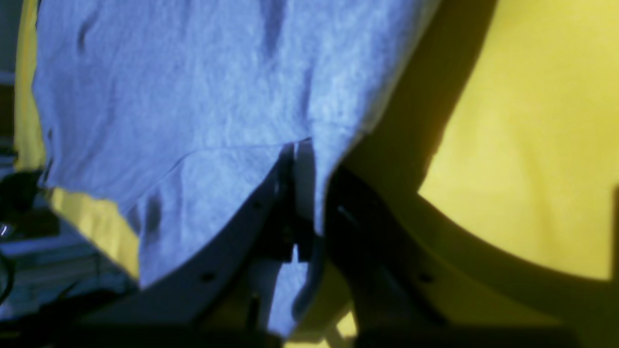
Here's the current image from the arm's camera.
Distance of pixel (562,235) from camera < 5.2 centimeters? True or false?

False

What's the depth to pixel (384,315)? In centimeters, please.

6.7 centimeters

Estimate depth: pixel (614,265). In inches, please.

2.7 inches

